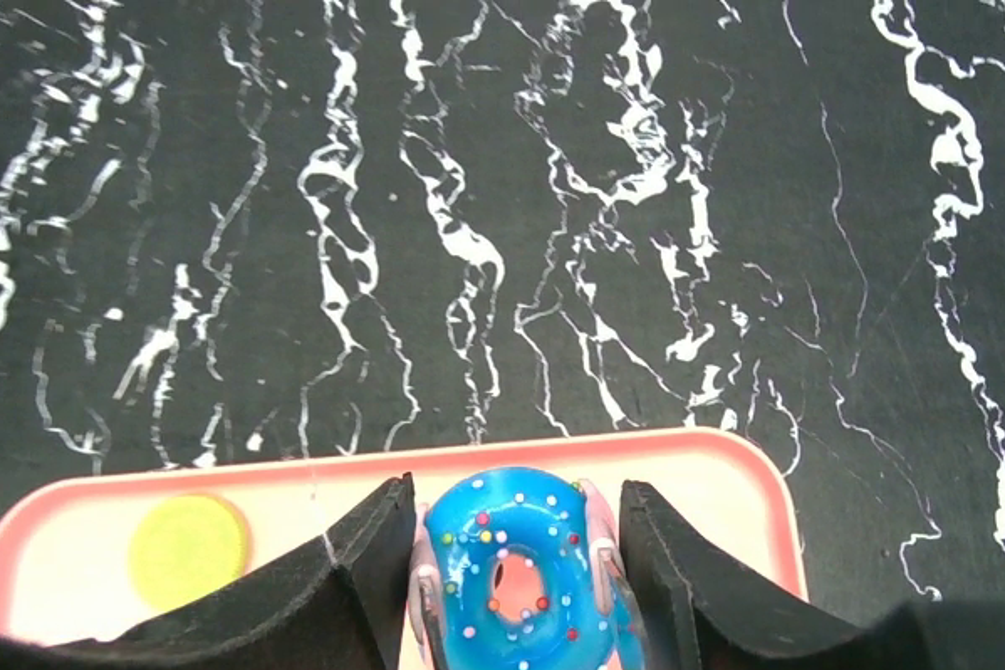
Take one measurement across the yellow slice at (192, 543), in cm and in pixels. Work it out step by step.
Physical span ≈ 4.8 cm
Edge pixels: (130, 575), (244, 518)
Span in the image = √((244 − 130)² + (575 − 518)²) = 127 px
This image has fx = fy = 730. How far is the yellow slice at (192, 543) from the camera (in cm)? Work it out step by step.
Depth = focal length × physical span ÷ span in the image = 730 × 4.8 ÷ 127 = 27.6 cm
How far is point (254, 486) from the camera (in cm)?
28.7
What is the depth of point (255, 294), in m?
0.315
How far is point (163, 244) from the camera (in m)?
0.324
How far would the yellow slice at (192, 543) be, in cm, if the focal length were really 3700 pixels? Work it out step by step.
Depth = focal length × physical span ÷ span in the image = 3700 × 4.8 ÷ 127 = 139.8 cm
